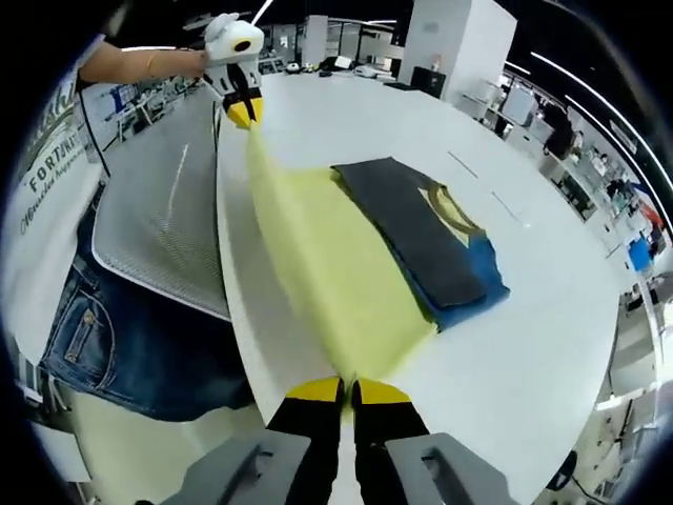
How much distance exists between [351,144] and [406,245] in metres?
0.299

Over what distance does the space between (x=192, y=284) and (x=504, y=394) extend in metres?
0.398

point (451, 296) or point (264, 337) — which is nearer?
point (264, 337)

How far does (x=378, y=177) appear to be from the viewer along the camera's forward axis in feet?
1.214

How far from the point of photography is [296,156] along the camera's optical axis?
39.5 cm

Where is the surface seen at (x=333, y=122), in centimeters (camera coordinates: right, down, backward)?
(-3.1, -41.2, -50.8)

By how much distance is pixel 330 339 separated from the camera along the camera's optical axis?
0.402 ft

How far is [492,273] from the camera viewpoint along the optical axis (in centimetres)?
28.8

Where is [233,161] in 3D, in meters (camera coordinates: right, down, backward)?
(-0.232, -0.233, -0.380)

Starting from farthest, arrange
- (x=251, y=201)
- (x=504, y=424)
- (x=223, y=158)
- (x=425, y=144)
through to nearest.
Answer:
(x=425, y=144)
(x=223, y=158)
(x=251, y=201)
(x=504, y=424)

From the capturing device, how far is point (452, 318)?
0.240 metres

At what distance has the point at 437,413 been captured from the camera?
0.623 feet

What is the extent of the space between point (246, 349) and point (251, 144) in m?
0.235

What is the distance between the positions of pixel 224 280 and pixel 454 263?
30.8cm

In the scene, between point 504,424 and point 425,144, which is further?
point 425,144

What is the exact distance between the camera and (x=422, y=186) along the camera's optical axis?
375 mm

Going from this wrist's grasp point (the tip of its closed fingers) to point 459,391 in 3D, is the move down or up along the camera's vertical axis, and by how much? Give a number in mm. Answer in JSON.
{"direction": "down", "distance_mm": 80}

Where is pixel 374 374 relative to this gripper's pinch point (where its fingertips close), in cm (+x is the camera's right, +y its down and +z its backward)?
(1.9, 4.8, -8.2)

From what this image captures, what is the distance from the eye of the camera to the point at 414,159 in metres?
0.437

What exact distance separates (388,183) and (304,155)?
0.182m

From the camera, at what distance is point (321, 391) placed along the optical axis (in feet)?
0.301

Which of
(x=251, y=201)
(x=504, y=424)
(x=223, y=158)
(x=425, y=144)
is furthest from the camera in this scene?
(x=425, y=144)

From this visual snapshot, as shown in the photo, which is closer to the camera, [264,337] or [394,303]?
[264,337]

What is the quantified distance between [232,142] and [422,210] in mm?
466

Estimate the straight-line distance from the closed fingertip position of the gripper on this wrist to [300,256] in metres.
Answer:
0.081

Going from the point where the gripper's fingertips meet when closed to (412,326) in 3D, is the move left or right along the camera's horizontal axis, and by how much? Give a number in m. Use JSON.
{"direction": "right", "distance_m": 0.065}

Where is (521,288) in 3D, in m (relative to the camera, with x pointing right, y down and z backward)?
(0.294, 0.026, -0.287)
